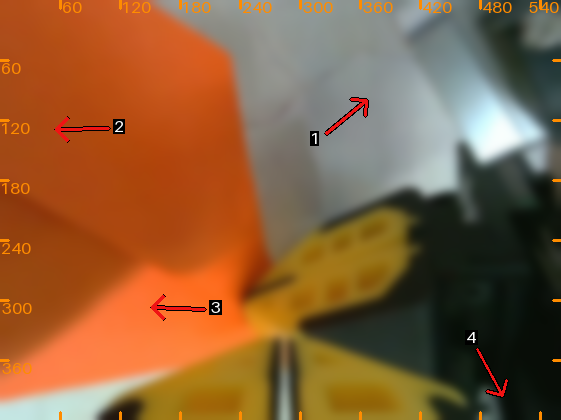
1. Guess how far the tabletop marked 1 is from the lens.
16.0 centimetres
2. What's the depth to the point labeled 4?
10.2 centimetres
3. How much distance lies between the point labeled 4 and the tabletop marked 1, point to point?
11.3 centimetres
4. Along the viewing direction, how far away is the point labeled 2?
8.5 centimetres
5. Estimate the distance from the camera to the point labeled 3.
11.3 centimetres
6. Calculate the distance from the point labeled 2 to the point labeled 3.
5.5 centimetres
